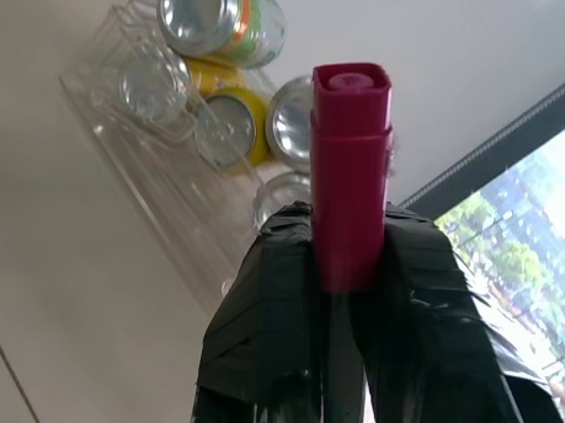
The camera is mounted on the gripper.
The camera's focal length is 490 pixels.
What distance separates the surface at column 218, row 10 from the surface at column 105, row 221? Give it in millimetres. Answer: ~146 mm
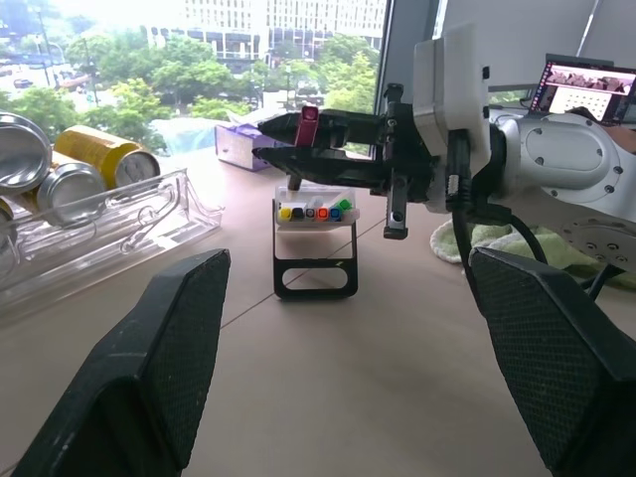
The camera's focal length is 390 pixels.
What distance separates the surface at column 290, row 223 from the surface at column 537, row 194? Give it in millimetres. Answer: ~193 mm
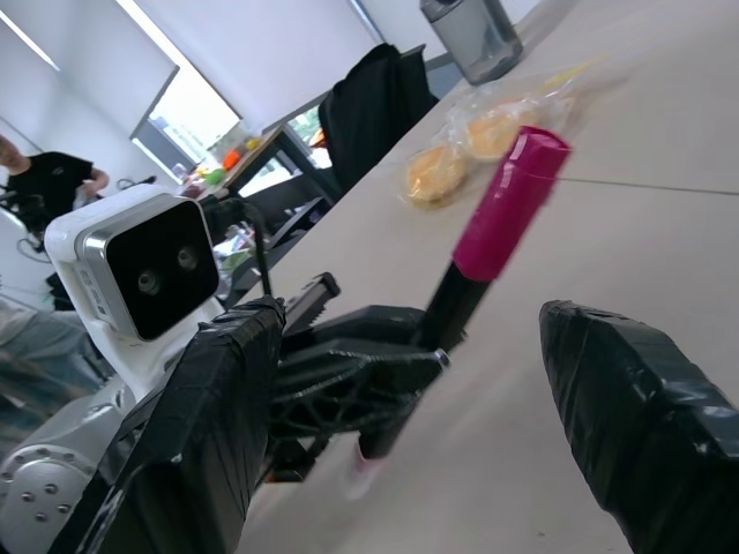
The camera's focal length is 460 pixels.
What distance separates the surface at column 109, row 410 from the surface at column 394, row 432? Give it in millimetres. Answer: ~135 mm
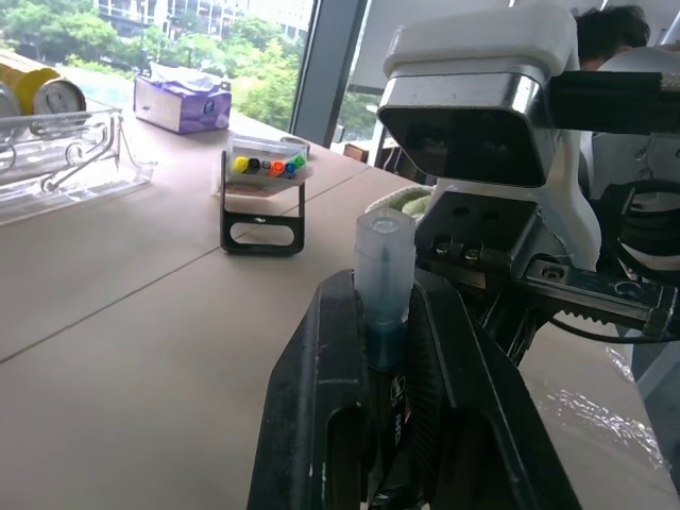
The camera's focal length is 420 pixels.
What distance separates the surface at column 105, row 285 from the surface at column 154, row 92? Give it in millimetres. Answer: ~429 mm
